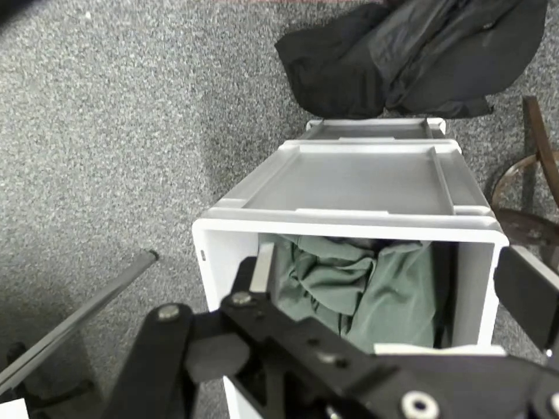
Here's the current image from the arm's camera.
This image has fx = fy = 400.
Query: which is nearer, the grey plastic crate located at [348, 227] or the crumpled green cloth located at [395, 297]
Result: The grey plastic crate
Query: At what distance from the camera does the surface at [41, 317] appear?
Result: 1897mm
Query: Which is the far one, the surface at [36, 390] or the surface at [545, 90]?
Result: The surface at [36, 390]
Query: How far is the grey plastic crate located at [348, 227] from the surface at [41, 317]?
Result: 1888mm
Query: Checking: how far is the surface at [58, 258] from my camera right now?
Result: 1711mm
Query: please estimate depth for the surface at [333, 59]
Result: 946mm
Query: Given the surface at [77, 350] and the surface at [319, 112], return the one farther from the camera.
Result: The surface at [77, 350]
